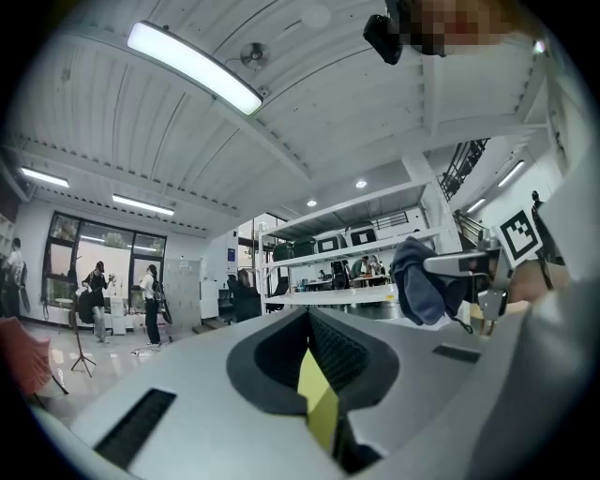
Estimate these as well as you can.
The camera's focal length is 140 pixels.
Compared with the surface at [174, 275], is the surface at [264, 170] closer to the camera?

yes

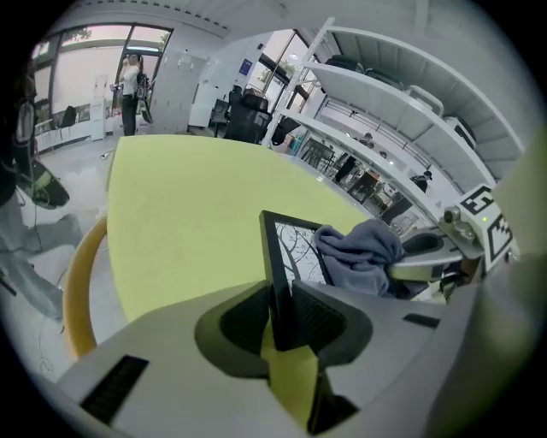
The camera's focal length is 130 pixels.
Compared with the surface at [199, 108], is the surface at [361, 128] closer to the camera?

no

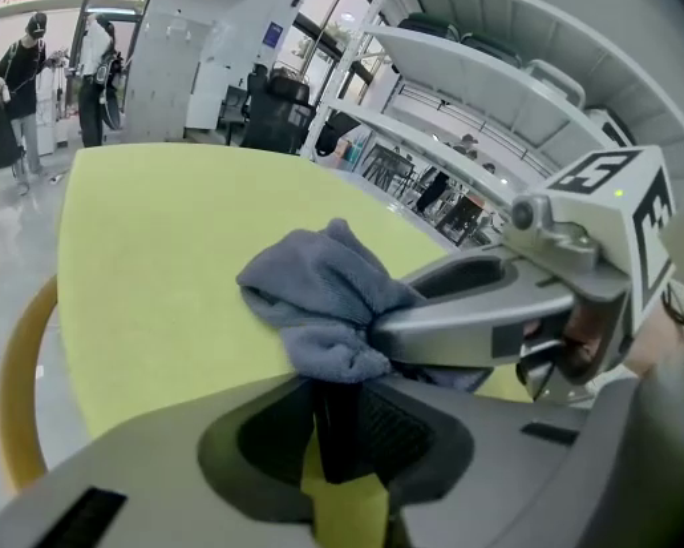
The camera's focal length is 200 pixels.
Compared with the surface at [437, 268], is the surface at [249, 192] closer to the camera?

no

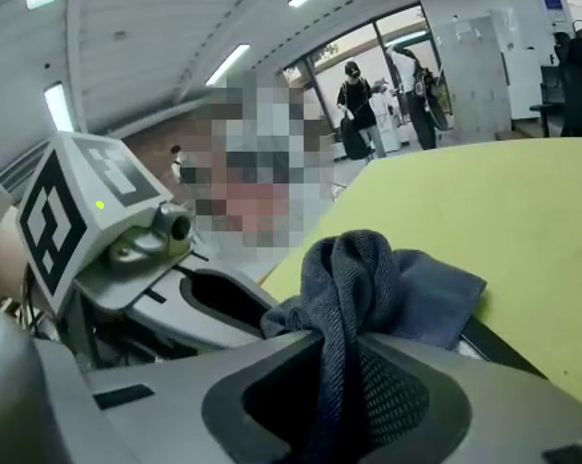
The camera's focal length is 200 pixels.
Compared with the surface at [157, 279], is the surface at [457, 67] closer to the camera?

no

